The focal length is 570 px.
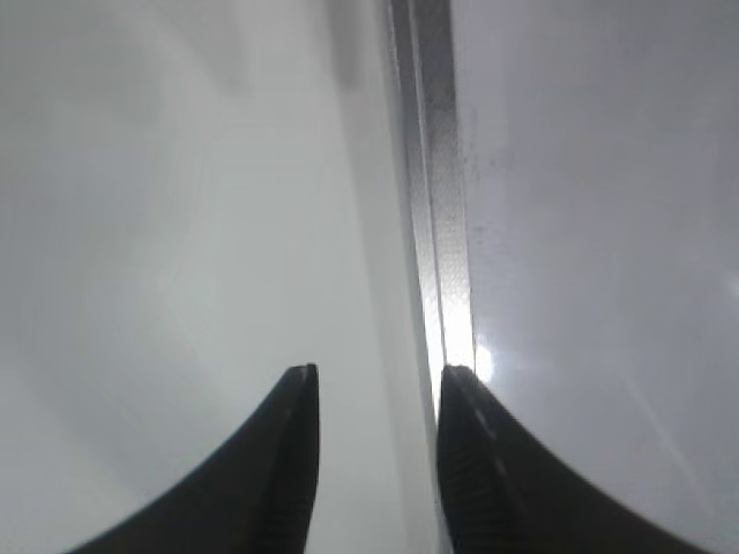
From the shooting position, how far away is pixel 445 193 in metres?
0.174

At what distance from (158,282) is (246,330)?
33mm

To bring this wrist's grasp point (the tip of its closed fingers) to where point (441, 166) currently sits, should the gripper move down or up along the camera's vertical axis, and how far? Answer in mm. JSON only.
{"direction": "up", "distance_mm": 59}

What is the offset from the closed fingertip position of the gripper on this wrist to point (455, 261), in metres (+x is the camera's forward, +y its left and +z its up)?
(0.065, -0.026, 0.031)

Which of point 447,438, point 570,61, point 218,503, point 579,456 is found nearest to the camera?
point 218,503

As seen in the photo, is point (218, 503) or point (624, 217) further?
point (624, 217)

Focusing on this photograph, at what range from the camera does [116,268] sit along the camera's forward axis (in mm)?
185

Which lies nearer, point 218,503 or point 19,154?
point 218,503

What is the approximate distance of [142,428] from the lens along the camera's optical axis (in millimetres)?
216

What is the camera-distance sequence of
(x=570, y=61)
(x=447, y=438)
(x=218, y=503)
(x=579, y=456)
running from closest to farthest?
1. (x=218, y=503)
2. (x=447, y=438)
3. (x=570, y=61)
4. (x=579, y=456)

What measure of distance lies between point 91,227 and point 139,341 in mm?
44

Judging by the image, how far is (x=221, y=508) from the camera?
0.069 meters

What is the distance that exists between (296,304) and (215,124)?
0.212ft

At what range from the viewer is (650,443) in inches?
8.80

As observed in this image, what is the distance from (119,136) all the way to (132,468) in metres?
0.133

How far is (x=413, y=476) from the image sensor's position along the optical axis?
23.2 cm

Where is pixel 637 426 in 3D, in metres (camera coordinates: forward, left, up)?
(0.219, -0.103, -0.064)

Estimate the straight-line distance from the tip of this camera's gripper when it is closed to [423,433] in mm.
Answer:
110

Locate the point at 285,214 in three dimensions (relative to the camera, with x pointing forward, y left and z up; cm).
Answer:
(17.9, 2.6, 1.4)

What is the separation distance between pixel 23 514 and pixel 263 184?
178mm

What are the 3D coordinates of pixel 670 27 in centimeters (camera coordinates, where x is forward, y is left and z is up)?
(15.4, -8.1, 6.2)

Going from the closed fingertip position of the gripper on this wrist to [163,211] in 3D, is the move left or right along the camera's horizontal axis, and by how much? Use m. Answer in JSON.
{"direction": "left", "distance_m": 0.066}

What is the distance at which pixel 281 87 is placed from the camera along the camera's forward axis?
162mm

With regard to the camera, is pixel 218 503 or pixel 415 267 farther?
pixel 415 267

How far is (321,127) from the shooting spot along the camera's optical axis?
0.167 metres

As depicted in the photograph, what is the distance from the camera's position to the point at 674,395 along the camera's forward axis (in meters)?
0.213

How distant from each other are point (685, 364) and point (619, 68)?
0.112m
